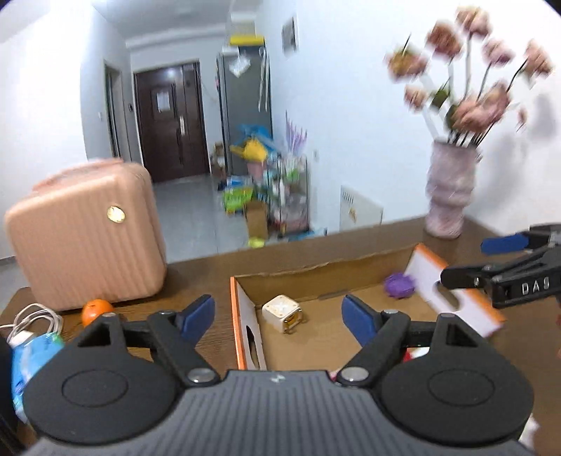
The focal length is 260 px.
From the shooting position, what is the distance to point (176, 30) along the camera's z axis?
3020 millimetres

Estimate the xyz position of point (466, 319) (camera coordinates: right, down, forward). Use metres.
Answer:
(0.273, 0.124, 0.295)

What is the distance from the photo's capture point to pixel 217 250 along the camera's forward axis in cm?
215.5

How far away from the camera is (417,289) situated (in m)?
0.413

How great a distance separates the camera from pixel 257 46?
2.430 metres

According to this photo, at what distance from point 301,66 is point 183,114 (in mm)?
2960

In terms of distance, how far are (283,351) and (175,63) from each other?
4.715 meters

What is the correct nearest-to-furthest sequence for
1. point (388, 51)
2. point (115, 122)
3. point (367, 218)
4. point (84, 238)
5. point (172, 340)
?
1. point (172, 340)
2. point (84, 238)
3. point (388, 51)
4. point (367, 218)
5. point (115, 122)

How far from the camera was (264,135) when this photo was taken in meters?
2.480

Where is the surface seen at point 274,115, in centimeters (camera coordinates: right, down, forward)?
(-5.8, -130.5, 266.2)

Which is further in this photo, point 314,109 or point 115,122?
point 115,122

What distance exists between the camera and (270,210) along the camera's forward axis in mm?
2371

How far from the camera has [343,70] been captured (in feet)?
4.081

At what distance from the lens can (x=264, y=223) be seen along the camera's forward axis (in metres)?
2.166

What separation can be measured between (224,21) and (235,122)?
7.139 feet

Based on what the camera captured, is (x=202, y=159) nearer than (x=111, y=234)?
No

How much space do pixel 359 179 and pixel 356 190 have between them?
0.074 metres

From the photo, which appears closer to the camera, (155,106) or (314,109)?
(314,109)

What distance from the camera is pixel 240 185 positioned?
9.169ft

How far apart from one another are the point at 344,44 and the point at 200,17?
120.45 inches

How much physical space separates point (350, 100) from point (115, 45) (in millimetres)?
3547

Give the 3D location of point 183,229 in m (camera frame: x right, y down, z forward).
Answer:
(-0.979, -0.047, 2.559)

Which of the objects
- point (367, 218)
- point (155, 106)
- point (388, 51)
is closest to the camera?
point (388, 51)
